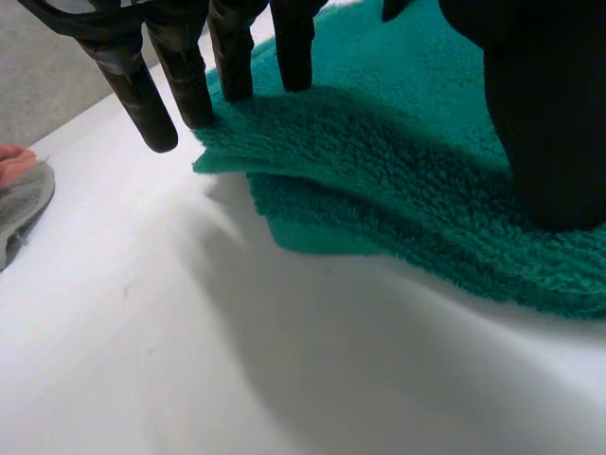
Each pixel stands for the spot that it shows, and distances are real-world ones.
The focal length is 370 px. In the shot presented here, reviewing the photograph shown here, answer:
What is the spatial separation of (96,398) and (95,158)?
0.938ft

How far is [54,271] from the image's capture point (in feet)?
0.764

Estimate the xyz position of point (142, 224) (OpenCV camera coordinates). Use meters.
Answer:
(-0.101, -0.004, 0.232)

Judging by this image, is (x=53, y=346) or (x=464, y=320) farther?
(x=53, y=346)

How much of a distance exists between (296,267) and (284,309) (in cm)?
2.0

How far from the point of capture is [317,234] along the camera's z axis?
15.6 centimetres

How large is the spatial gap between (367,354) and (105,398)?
0.105 meters

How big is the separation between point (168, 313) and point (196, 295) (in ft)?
0.049

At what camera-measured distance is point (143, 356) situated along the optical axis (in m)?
0.152

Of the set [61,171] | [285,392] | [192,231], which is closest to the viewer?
[285,392]

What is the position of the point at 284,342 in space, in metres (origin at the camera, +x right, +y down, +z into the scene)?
(-0.007, 0.039, 0.130)

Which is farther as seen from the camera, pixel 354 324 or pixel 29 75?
pixel 29 75

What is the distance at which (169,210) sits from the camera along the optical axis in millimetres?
231

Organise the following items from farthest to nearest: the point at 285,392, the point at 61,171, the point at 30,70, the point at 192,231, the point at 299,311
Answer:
the point at 30,70
the point at 61,171
the point at 192,231
the point at 299,311
the point at 285,392

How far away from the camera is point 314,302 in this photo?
139mm

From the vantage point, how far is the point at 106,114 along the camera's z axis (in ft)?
1.614

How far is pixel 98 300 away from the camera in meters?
0.192

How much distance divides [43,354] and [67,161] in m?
0.282

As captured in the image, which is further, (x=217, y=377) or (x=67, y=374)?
(x=67, y=374)

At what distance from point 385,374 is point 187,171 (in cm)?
20.2

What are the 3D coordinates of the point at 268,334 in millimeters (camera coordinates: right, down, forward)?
(-13, 38, 136)

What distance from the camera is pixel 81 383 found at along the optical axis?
6.10 inches

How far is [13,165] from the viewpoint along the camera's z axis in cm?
39.4
